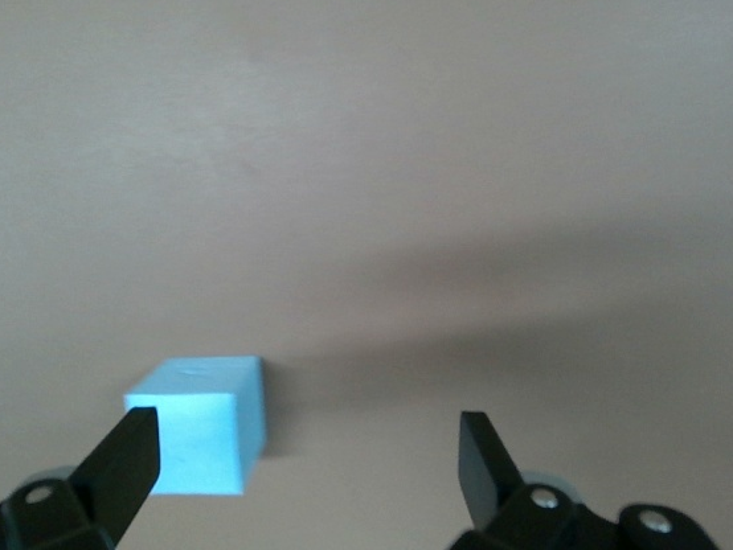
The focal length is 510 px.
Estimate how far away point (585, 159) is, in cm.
31.0
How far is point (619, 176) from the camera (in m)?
0.310
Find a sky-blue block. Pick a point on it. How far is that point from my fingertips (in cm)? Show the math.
Where the fingertips would meet: at (313, 421), depth ~ 16.4 cm
Sky-blue block: at (207, 401), depth ~ 27.3 cm
Forward = object depth - fingertip depth = 27.3 - 16.4 = 10.9 cm
Right of the fingertips ~ -6.4 cm
Down from the fingertips ~ 3.0 cm
Straight-line distance = sqrt(forward**2 + right**2 + down**2) = sqrt(10.9**2 + (-6.4)**2 + 3.0**2) = 13.0 cm
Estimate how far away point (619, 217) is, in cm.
31.2
